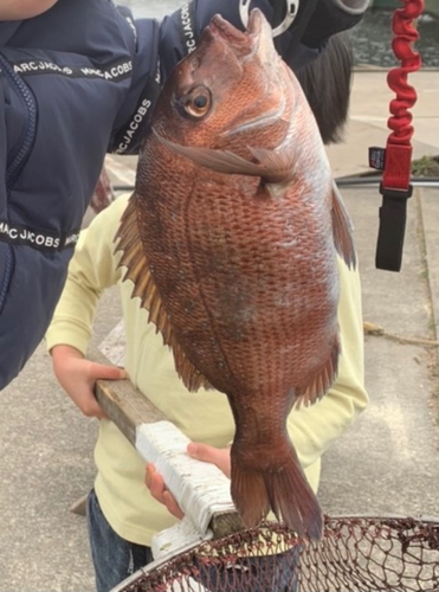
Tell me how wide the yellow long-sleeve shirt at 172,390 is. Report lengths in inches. Just about 14.0 inches.
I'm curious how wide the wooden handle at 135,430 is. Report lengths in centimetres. Around 4.8 centimetres, I'd say.
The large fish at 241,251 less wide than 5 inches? no
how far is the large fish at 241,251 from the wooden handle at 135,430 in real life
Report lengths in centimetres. I get 41.5 centimetres.
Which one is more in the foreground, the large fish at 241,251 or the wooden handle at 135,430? the large fish
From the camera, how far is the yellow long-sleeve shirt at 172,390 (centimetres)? 159.2 centimetres from the camera.
